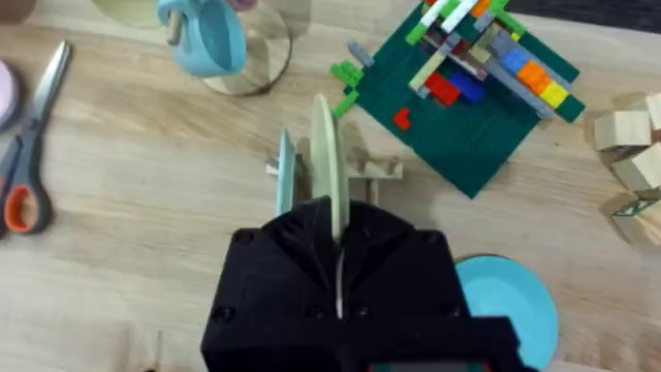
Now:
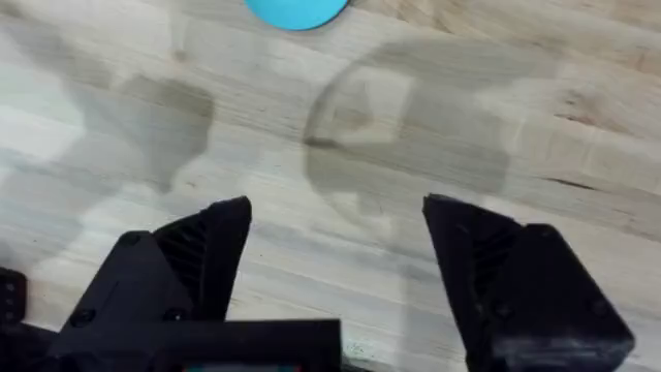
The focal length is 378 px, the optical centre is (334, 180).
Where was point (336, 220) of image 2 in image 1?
out of view
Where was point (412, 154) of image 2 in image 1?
out of view
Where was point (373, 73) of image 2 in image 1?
out of view
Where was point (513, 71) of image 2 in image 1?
out of view
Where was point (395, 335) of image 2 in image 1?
out of view
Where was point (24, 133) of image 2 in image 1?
out of view
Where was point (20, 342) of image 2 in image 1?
out of view
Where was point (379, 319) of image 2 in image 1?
out of view
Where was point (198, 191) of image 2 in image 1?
out of view
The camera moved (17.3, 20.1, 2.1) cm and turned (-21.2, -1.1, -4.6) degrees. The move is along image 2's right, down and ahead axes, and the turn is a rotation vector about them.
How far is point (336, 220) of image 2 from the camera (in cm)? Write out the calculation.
In image 1: out of view, so can't triangulate
Depth ~ 40.2 cm
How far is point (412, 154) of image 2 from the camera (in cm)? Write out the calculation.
In image 1: out of view, so can't triangulate
Depth ~ 37.7 cm
